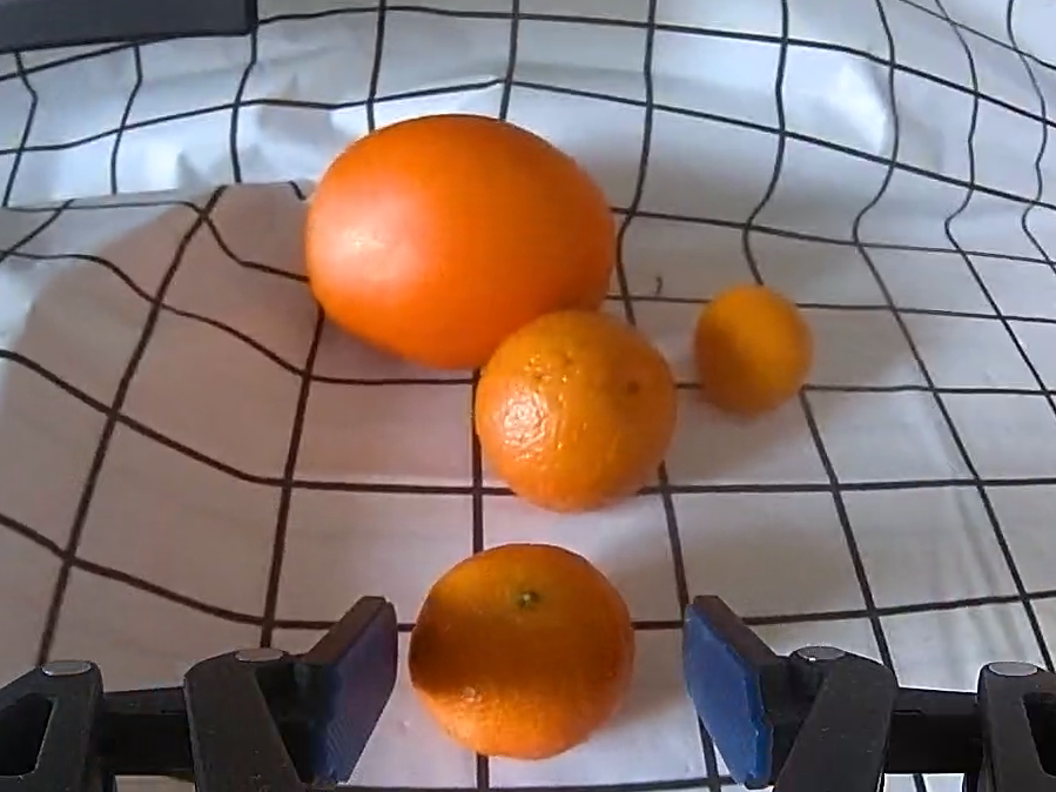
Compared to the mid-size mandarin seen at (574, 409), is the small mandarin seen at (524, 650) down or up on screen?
down
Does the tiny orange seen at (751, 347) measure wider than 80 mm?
No
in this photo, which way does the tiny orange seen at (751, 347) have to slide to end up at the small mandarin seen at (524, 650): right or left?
left
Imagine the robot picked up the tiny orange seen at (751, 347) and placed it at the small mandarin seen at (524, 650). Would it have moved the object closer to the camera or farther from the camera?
closer
